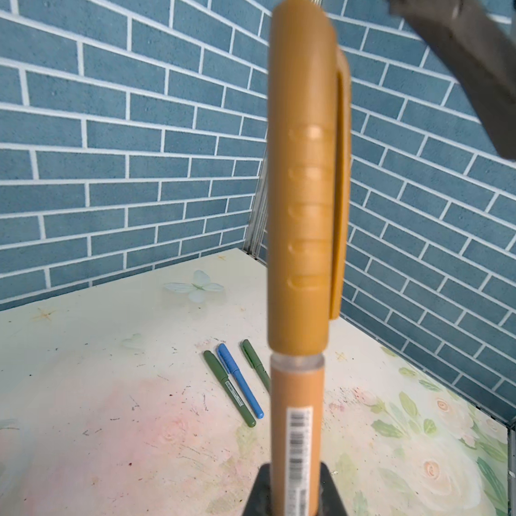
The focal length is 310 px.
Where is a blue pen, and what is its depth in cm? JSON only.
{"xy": [225, 355], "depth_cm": 49.2}
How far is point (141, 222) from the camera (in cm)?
56.2
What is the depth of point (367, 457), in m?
0.437
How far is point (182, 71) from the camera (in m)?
0.487
